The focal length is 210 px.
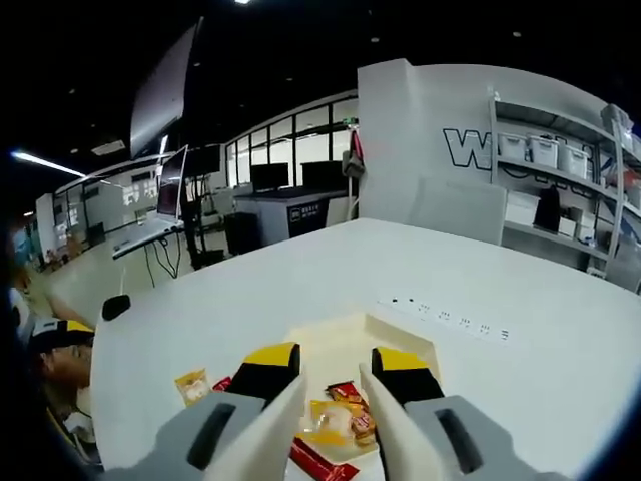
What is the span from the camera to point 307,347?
271 millimetres

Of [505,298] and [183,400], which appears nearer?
[183,400]

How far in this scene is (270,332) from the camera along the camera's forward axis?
31.8 cm

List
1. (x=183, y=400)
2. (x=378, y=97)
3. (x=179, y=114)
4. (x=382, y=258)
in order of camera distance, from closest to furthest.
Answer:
(x=183, y=400), (x=179, y=114), (x=382, y=258), (x=378, y=97)

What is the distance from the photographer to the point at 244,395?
55 mm

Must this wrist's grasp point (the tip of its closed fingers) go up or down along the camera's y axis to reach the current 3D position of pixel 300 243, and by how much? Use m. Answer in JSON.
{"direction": "up", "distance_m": 0.087}

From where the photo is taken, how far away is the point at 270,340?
0.986ft

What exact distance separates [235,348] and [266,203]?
2.16m

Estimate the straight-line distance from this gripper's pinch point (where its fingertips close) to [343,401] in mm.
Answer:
115

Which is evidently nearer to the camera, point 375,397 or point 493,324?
point 375,397

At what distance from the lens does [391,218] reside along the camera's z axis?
250.3 centimetres

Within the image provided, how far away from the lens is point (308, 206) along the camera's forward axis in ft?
7.43

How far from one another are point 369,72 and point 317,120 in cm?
164.6

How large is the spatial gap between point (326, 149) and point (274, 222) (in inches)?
81.82

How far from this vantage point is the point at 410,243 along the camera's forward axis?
717mm

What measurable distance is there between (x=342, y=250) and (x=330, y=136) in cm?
341.9

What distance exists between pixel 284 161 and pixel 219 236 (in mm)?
2093

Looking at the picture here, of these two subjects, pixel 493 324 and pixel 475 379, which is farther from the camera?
pixel 493 324

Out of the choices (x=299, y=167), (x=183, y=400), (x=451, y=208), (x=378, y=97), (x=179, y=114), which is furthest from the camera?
(x=299, y=167)

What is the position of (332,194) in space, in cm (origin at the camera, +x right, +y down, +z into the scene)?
(-0.3, -67.5, 243.8)

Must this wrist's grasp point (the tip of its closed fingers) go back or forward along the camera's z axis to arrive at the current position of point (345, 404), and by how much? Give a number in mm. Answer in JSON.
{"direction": "forward", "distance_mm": 46}

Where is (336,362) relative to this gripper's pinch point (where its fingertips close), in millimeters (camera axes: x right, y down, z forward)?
(-6, 92, 128)

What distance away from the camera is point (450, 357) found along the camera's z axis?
0.24 meters

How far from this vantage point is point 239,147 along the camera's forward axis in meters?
4.99

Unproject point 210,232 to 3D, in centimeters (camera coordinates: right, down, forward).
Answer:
(-252.0, -39.4, 385.7)

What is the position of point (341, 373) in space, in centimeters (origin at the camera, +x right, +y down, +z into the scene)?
(1.1, 15.5, 23.8)

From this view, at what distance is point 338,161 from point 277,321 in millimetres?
3250
